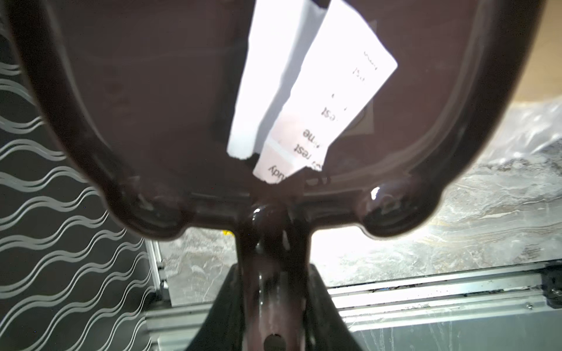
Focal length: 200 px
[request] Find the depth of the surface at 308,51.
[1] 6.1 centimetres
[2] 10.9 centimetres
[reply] 1
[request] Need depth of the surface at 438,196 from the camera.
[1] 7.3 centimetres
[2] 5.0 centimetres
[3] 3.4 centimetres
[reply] 1
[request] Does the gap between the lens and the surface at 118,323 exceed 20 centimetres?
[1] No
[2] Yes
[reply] 2
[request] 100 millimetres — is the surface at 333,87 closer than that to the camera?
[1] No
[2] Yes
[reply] 2
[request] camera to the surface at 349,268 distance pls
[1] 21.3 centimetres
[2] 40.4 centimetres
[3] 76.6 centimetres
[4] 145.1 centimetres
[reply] 2
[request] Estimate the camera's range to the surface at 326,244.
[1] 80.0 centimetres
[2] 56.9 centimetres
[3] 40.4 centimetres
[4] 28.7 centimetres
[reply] 3
